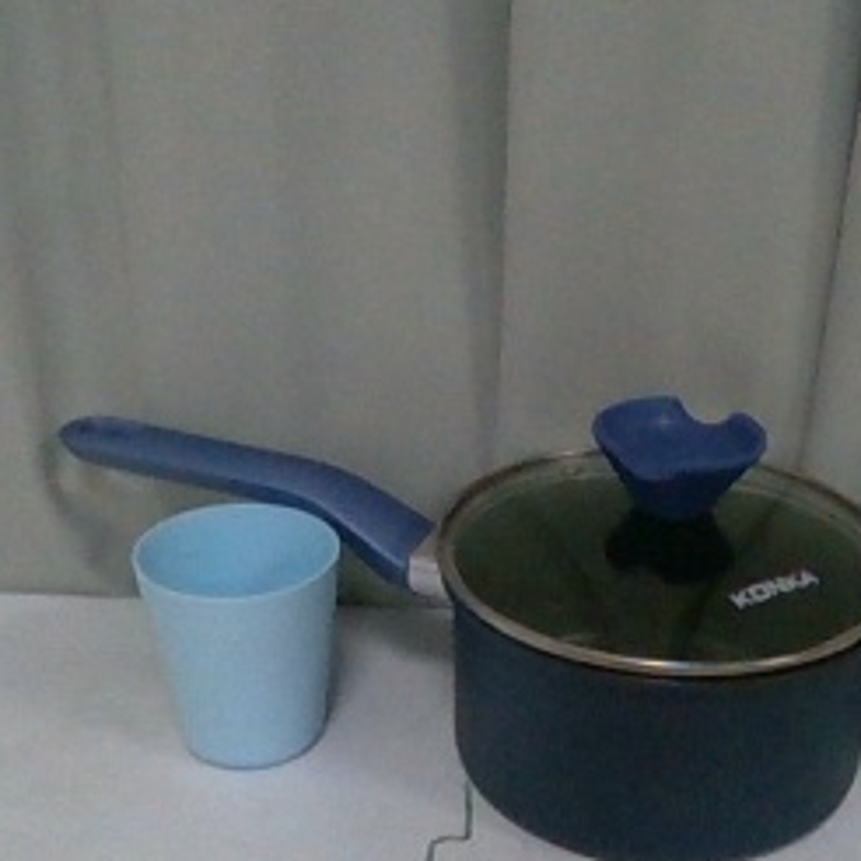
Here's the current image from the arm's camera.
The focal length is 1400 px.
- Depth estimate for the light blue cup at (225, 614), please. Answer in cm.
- Depth: 50.2 cm.
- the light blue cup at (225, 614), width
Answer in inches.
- It's about 2.6 in across.
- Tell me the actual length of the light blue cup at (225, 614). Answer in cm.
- I make the light blue cup at (225, 614) about 10.3 cm.
